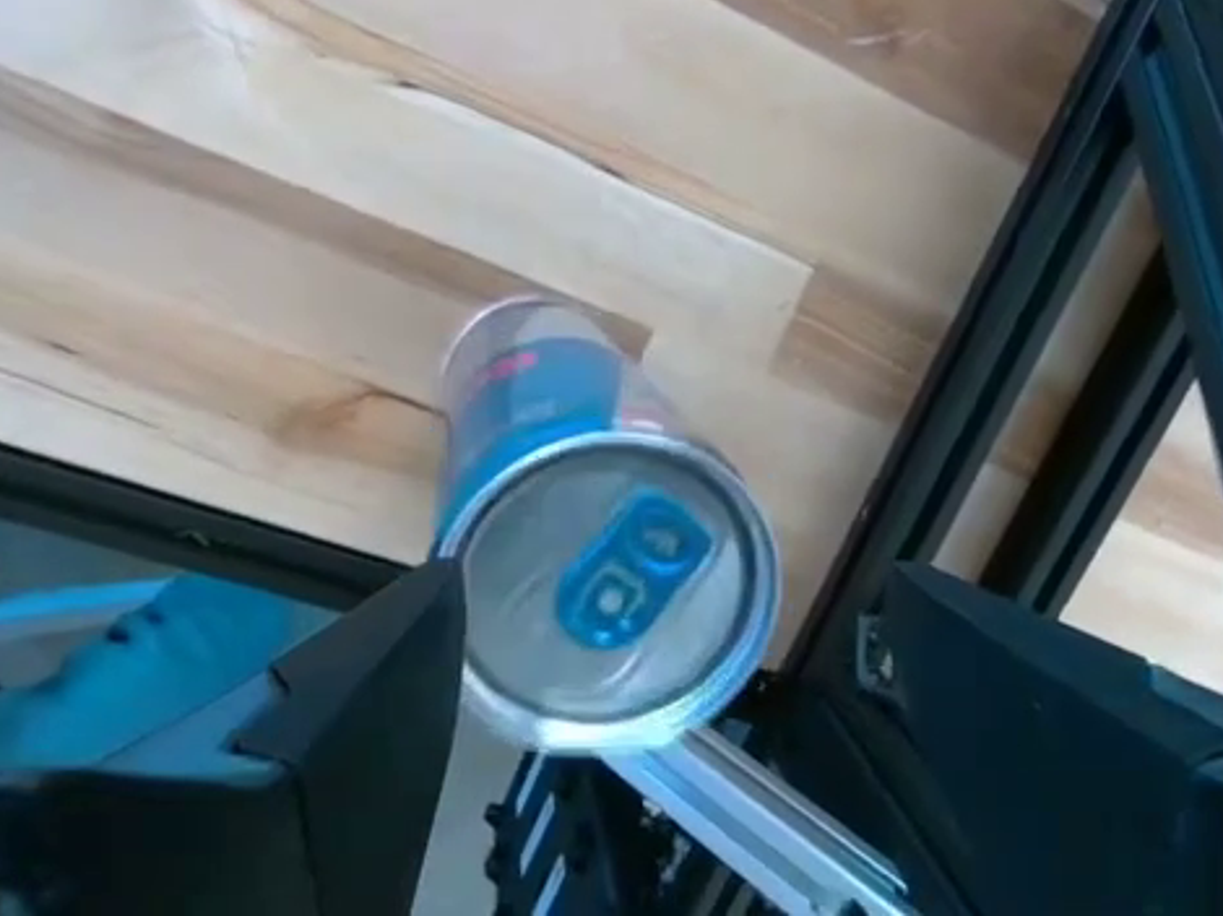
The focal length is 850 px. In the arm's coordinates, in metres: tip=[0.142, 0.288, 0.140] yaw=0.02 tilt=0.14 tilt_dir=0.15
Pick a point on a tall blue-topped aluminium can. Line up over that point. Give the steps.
Tall blue-topped aluminium can: pixel (604, 529)
Going straight down, the gripper lands at: (667, 525)
Offset right in the image ≈ -0.009 m
Offset up in the image ≈ -0.001 m
Image right, in the arm's axes = (cos(yaw), sin(yaw)) = (cos(0.02), sin(0.02)) = (1.000, 0.020)
Image up, in the arm's axes = (-sin(yaw), cos(yaw)) = (-0.020, 1.000)
Move = offset right * image right + offset up * image up = -0.009 * (1.000, 0.020) + (-0.001) * (-0.020, 1.000) = (-0.009, -0.001) m
Goal = tip + move = (0.142, 0.288) + (-0.009, -0.001) = (0.133, 0.287) m
Length of the move = sqrt((-0.009)^2 + (-0.001)^2) = 0.009 m
Lined up to begin with (within 0.02 m)? 0.009 < 0.02, so yes
